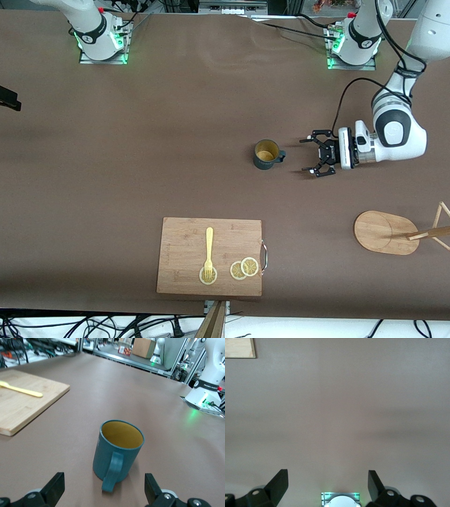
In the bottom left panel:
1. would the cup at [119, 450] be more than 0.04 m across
Yes.
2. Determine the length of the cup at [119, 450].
Roughly 0.120 m.
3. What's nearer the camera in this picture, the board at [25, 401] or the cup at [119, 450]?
The cup.
